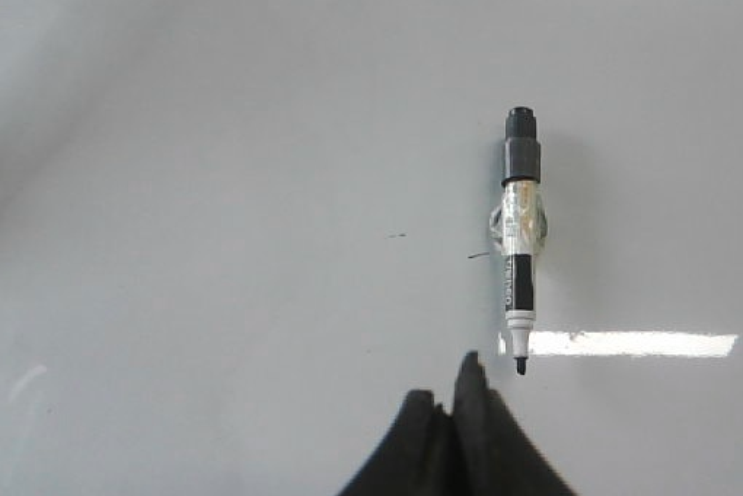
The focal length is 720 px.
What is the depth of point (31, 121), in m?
0.39
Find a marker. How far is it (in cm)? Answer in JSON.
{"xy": [519, 237], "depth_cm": 34.9}
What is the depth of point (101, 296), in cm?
37.2
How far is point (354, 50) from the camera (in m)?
0.40
